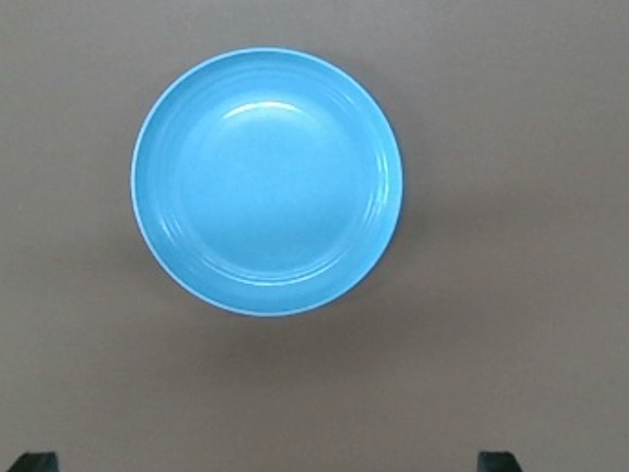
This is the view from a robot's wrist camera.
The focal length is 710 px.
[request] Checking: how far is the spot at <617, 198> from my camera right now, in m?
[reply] About 0.544 metres
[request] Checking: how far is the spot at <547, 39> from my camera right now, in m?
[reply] About 0.517 metres
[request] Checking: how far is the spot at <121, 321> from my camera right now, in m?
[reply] About 0.559 metres
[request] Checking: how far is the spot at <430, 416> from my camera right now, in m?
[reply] About 0.580 metres
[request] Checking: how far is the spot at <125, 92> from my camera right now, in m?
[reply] About 0.521 metres
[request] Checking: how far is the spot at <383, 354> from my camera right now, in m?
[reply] About 0.568 metres
